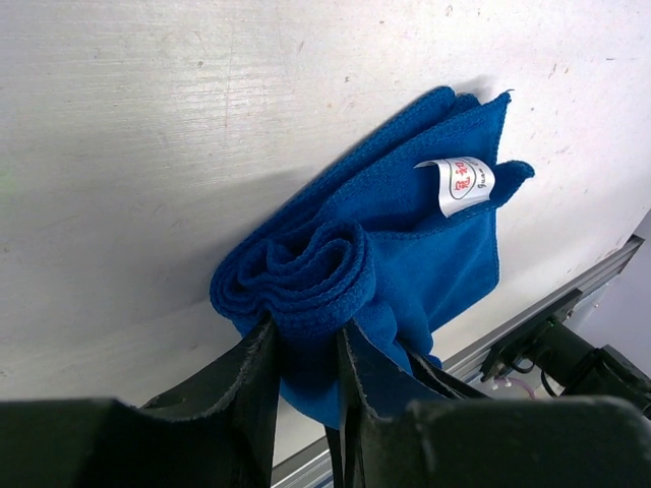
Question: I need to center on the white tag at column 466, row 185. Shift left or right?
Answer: right

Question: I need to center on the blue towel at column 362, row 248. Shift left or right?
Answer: right

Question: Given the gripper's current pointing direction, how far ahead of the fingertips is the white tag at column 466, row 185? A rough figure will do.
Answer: The white tag at column 466, row 185: 5 centimeters.

